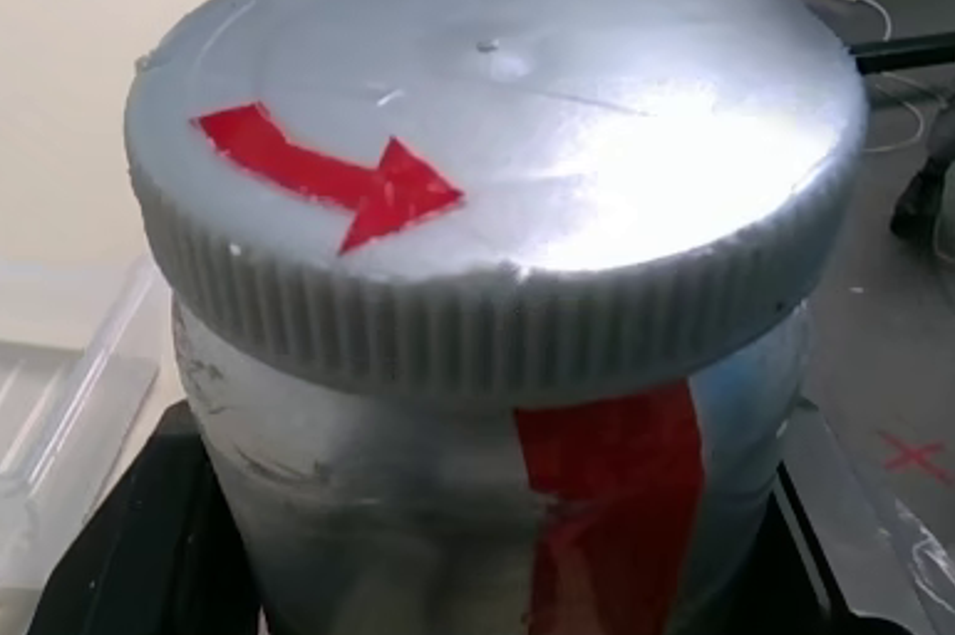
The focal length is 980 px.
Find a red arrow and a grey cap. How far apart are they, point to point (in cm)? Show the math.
Red arrow: pixel (390, 194), depth ≈ 6.9 cm
Grey cap: pixel (484, 162), depth ≈ 7.2 cm
Offset in the image plane ≈ 0.7 cm
Depth offset = 7.2 - 6.9 = 0.3 cm
Total distance = √(offset in the image plane² + depth offset²) = √(0.7² + 0.3²) = 0.8 cm
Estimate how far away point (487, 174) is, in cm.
7.1
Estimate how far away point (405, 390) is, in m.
0.068
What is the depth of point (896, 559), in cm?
8.8
